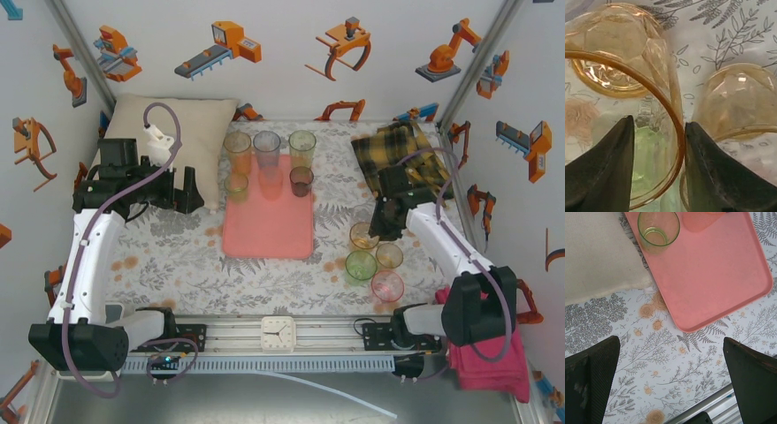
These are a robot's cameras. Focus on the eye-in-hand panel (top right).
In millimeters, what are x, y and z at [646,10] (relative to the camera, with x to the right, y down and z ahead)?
(-14, -56, 206)

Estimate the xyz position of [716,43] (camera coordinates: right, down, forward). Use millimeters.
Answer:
(27, -38, 215)

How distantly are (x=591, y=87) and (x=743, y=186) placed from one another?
0.165m

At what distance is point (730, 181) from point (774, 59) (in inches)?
5.94

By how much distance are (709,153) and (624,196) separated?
0.030m

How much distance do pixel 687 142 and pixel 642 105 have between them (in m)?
0.120

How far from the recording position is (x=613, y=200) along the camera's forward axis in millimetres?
89

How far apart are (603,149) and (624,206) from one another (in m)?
0.019

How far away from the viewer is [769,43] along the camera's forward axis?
213 millimetres

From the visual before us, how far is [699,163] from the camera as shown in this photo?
0.323ft

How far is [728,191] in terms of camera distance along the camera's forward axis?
77 mm

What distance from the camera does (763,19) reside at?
205 millimetres

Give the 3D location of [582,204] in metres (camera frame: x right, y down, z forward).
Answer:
(-0.016, 0.017, 0.064)

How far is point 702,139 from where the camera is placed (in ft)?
0.386

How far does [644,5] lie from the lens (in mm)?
204

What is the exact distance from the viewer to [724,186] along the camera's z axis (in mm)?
80

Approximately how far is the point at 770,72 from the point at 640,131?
0.094 m

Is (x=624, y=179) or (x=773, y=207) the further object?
(x=624, y=179)

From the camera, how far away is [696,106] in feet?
0.782
